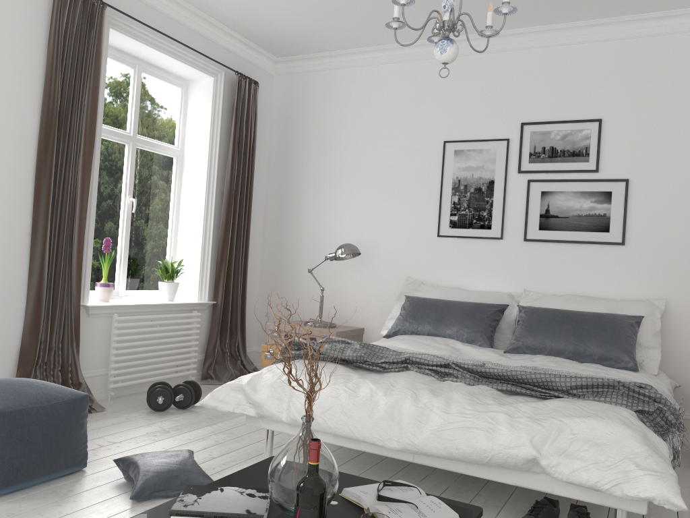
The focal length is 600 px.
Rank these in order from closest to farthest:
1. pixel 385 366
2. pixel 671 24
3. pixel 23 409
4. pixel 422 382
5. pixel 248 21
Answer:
pixel 23 409
pixel 422 382
pixel 385 366
pixel 671 24
pixel 248 21

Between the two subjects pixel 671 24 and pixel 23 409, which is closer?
pixel 23 409

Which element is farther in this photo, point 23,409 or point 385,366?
point 385,366

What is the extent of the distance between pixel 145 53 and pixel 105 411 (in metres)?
2.71

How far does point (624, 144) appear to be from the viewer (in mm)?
4407

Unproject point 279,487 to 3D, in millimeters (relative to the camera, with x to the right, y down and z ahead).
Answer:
(-184, 647, 1695)

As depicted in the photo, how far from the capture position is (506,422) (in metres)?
2.45

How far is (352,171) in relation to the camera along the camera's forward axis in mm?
5442

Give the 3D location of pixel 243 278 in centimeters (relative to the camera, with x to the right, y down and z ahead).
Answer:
(-93, 18, 550)

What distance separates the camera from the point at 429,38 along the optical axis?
2869 mm

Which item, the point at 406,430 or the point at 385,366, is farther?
the point at 385,366

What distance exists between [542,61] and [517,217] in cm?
124

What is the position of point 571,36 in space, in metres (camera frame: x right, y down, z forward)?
(1.74, -1.71, 4.60)

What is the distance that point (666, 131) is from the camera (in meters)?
4.28

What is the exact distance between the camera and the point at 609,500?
7.51ft

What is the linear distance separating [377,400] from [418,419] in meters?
0.23

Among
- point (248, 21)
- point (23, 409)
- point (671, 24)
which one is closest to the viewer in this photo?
point (23, 409)

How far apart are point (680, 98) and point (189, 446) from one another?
158 inches

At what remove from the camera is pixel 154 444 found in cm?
332

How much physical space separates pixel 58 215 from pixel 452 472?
2.87 metres

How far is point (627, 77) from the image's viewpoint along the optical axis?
4.42 m

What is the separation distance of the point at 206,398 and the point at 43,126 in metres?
2.03

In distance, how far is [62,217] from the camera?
3.84 m
